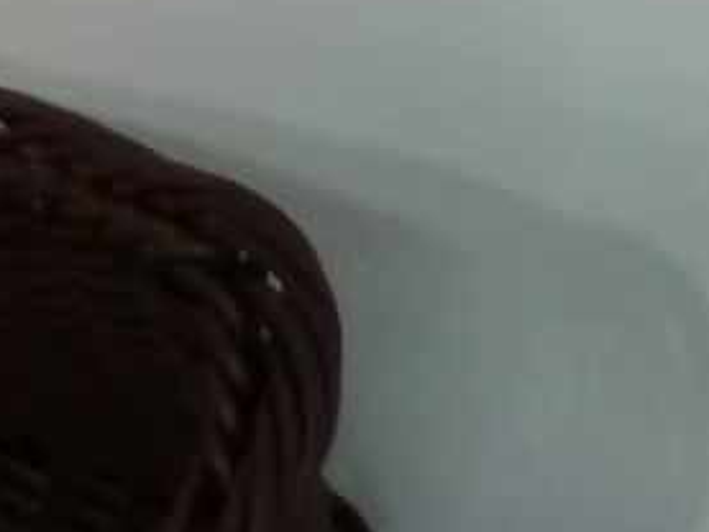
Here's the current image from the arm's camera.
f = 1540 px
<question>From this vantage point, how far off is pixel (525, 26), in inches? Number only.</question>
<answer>12.7</answer>
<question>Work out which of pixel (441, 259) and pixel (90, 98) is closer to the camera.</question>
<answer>pixel (441, 259)</answer>
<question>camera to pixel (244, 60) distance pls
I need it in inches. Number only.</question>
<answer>14.1</answer>
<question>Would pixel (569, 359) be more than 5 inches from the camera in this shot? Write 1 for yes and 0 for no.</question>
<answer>1</answer>
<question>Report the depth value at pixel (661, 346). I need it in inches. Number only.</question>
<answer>11.0</answer>
